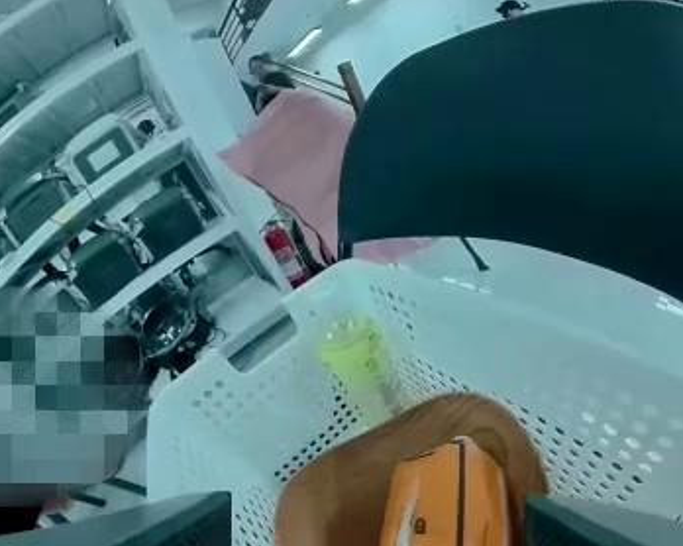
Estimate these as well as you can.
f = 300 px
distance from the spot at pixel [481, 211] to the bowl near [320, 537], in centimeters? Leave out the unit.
31.5
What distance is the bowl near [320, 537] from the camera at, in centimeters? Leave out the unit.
19.4
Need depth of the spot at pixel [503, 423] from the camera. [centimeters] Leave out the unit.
19.9
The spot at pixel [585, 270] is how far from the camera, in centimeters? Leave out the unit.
100.5
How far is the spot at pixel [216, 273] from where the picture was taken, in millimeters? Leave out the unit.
1968
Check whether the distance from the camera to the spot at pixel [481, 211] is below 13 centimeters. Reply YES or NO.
NO.
